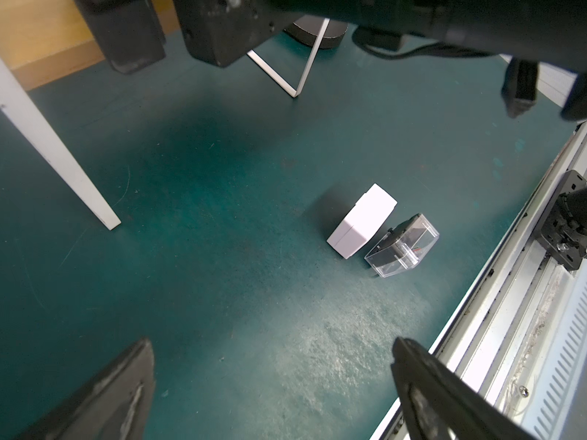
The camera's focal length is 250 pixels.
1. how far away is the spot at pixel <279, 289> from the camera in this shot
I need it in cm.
25.7
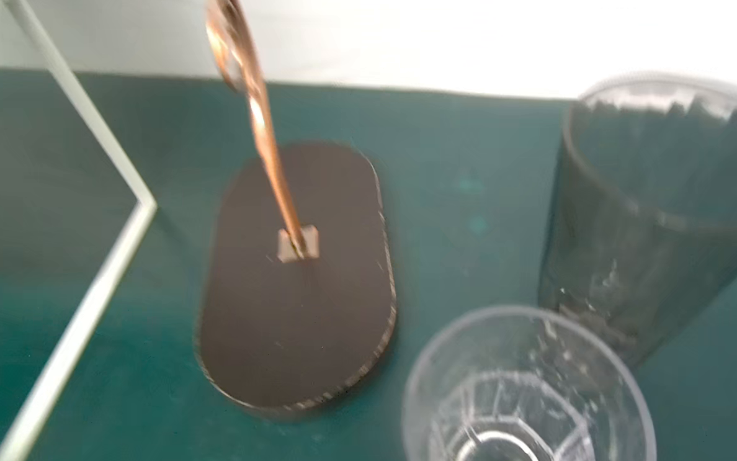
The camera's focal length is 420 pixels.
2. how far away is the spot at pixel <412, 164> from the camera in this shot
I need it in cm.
38.0
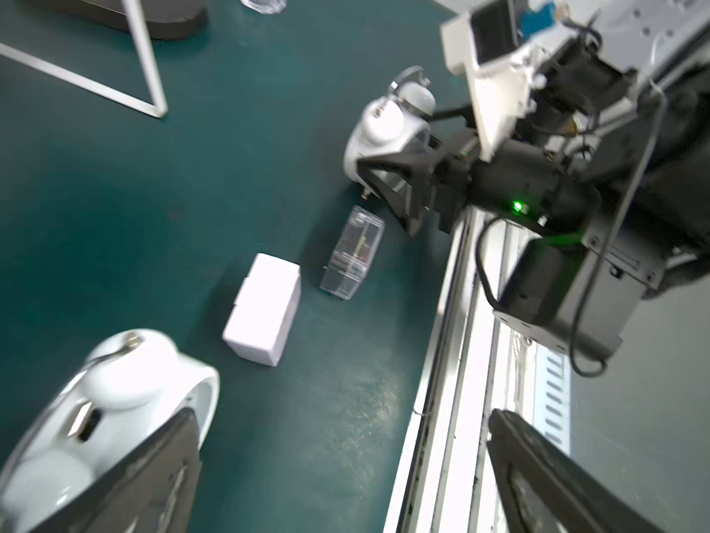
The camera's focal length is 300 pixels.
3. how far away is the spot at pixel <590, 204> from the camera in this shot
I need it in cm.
19.3
